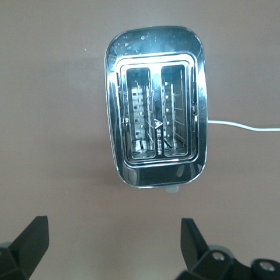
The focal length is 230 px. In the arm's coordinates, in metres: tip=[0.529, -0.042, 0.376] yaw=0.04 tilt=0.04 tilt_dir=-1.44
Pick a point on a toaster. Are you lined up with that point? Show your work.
Toaster: pixel (156, 105)
Spot straight below the gripper: (123, 159)
Offset right in the picture ≈ 0.052 m
Offset up in the picture ≈ 0.084 m
Picture right, in the arm's axes = (cos(yaw), sin(yaw)) = (cos(0.04), sin(0.04)) = (0.999, 0.040)
Picture up, in the arm's axes = (-sin(yaw), cos(yaw)) = (-0.040, 0.999)
Move = offset right × picture right + offset up × picture up = 0.052 × (0.999, 0.040) + 0.084 × (-0.040, 0.999) = (0.049, 0.086) m
Goal = tip + move = (0.529, -0.042) + (0.049, 0.086) = (0.578, 0.044) m
Length of the move = √(0.049² + 0.086²) = 0.099 m
Lined up (within 0.02 m)? 0.099 ≥ 0.02, so no
